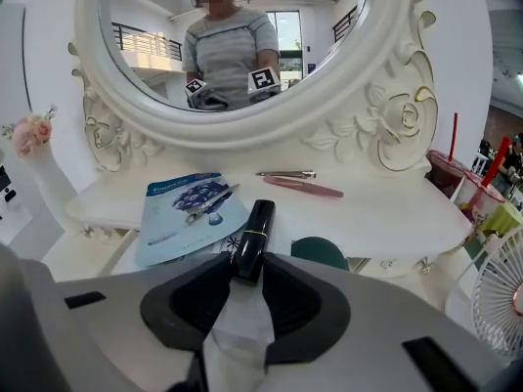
Query: how wide the black lipstick tube at (253, 233) is (millimeters)?
Result: Approximately 23 millimetres.
Query: What's the physical length of the black lipstick tube at (253, 233) (millimeters)?
Result: Approximately 75 millimetres.
Query: Pick the farther one: the dark green round lid at (320, 250) or the pink pencil at (302, 186).
Result: The pink pencil.
Query: Which one is closer up, the blue leaflet at (191, 208) or the black lipstick tube at (253, 233)?
Result: The black lipstick tube.
Query: I'd like to know the distance between the blue leaflet at (191, 208) and the black lipstick tube at (253, 233). Measure in millimeters.
Result: Approximately 81 millimetres.
